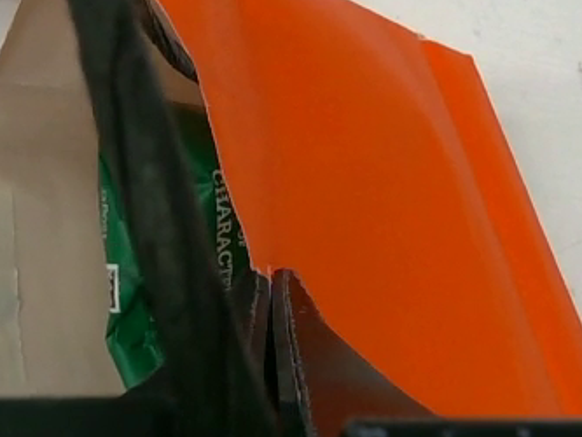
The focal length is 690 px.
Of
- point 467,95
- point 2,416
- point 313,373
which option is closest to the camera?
point 2,416

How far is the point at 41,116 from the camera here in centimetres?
19.3

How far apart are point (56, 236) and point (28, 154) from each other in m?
0.03

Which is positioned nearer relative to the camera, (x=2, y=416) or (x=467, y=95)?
(x=2, y=416)

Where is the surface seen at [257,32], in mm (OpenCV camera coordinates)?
(-9, -52, 189)

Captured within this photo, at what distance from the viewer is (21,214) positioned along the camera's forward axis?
20.6cm

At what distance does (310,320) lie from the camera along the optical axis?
113 millimetres

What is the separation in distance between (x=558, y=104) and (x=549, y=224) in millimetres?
75

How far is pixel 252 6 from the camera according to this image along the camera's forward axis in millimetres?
192

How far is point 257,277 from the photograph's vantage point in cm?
13.9

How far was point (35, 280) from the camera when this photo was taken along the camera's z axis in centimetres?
20.9

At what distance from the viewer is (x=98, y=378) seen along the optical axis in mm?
209

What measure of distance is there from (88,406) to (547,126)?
418 mm

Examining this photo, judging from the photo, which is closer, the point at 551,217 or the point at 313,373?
the point at 313,373

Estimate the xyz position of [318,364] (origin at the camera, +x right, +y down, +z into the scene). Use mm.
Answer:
(4, 20, 94)

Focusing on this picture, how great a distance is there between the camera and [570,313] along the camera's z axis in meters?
0.38

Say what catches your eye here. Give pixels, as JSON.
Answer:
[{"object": "green packet", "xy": [142, 298]}, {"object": "paper bag", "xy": [350, 191]}]

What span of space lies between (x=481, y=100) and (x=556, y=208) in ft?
0.25
